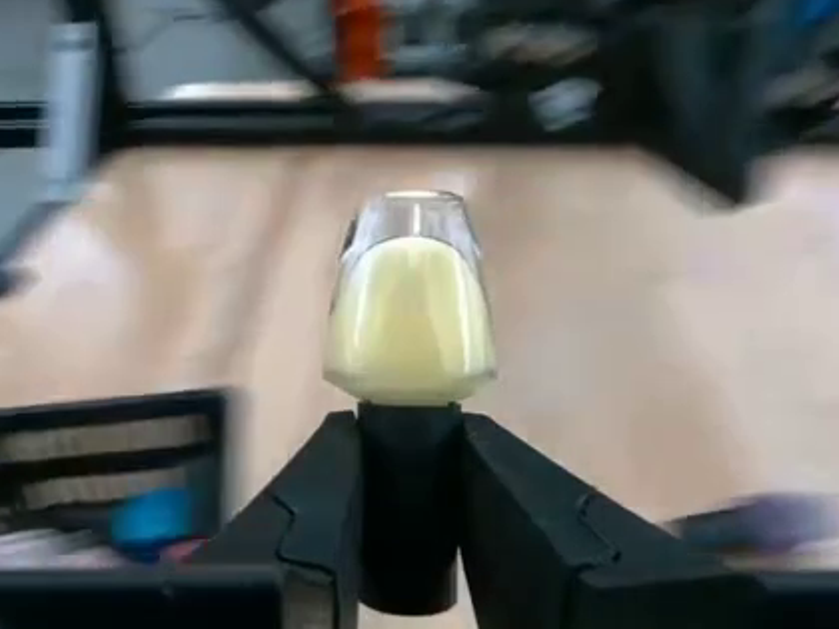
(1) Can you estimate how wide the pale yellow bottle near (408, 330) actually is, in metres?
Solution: 0.023 m
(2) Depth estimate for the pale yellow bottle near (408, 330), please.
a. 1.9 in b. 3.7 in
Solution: b.
